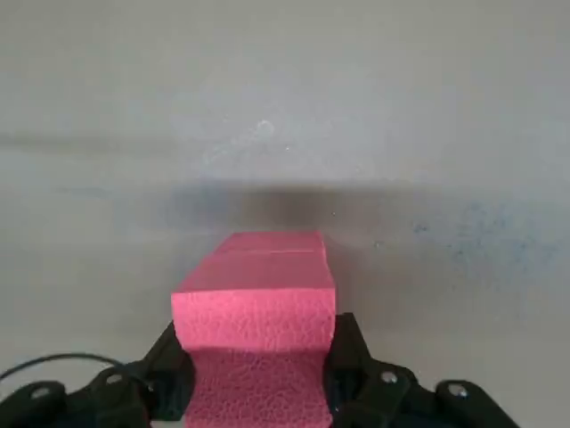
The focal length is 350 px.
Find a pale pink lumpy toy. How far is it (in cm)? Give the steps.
Location: (254, 308)
Edge pixels: (175, 329), (333, 329)
Span in pixels = 333 - 175 = 158 px
Physical span ≈ 5.3 cm
Distance = focal length · physical span / span in pixels = 350 · 5.3 / 158 = 11.7 cm
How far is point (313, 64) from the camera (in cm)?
22.8
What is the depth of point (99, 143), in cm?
23.8
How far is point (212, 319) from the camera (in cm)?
11.4
